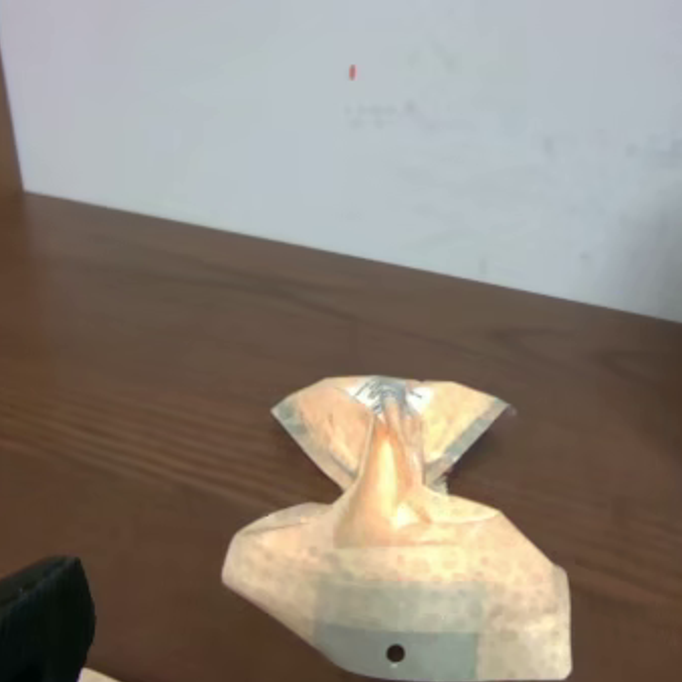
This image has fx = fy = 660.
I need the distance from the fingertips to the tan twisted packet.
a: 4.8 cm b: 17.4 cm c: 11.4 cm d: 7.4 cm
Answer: b
